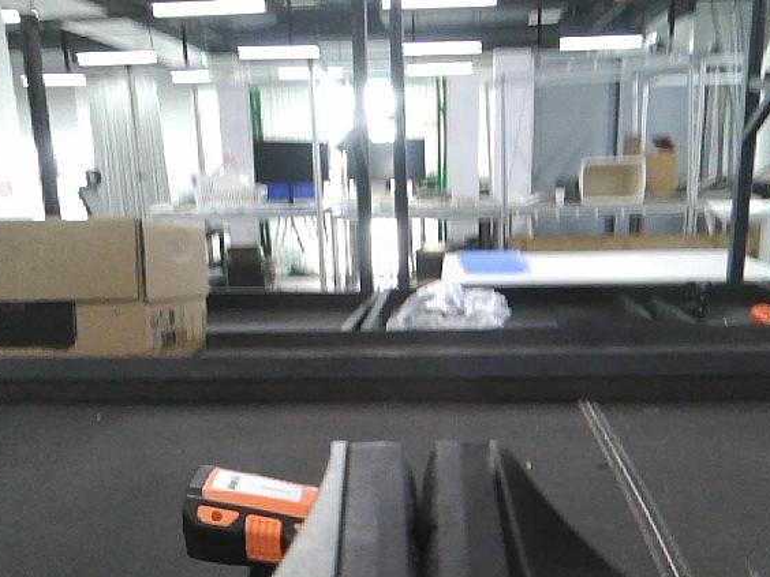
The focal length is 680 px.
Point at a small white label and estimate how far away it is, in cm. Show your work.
Location: (230, 480)
Edges: (214, 478), (300, 492)
Span in the image = sqrt((300 - 214)^2 + (492 - 478)^2) = 87 px
True span: about 5.4 cm
Depth = focal length * true span / span in the image = 680 * 5.4 / 87 = 42.2 cm
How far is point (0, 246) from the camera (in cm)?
105.0
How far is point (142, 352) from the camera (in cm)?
107.9
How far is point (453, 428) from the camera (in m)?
0.944
